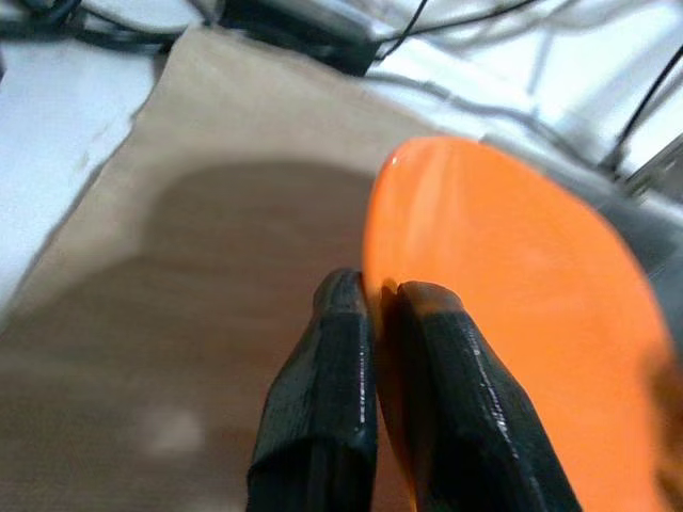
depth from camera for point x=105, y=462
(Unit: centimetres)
Around 11.3 cm
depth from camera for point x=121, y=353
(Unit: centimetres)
Around 13.3 cm
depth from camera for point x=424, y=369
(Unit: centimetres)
Around 6.9 cm
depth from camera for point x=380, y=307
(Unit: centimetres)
Around 9.0 cm
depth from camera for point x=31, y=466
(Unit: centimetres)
Around 10.6 cm
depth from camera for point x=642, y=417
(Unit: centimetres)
Around 18.2 cm
